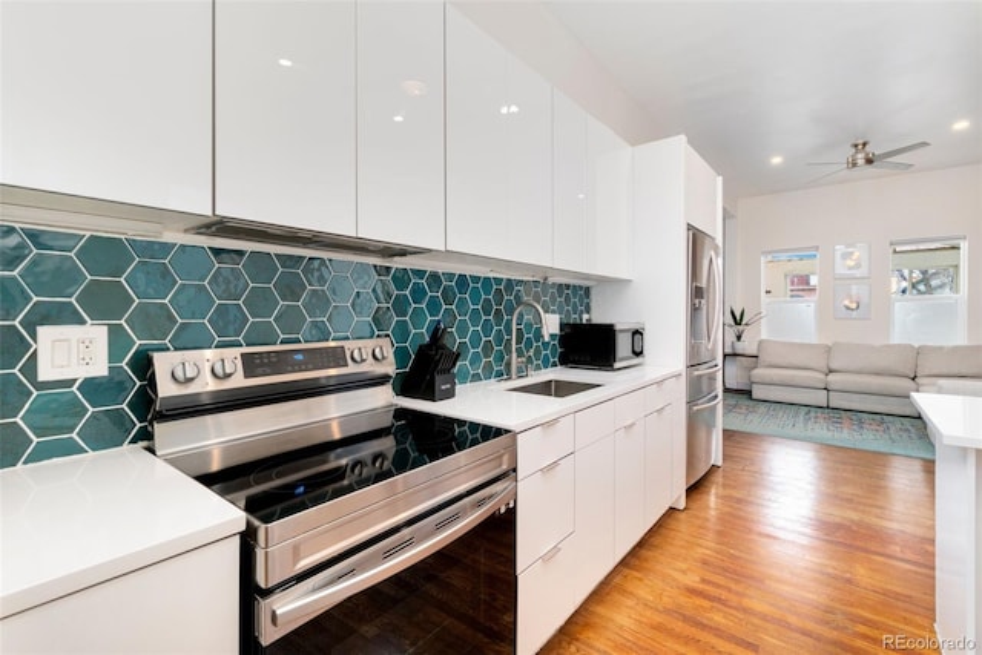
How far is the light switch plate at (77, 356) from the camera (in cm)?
104.1
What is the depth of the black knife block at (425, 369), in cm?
173.4
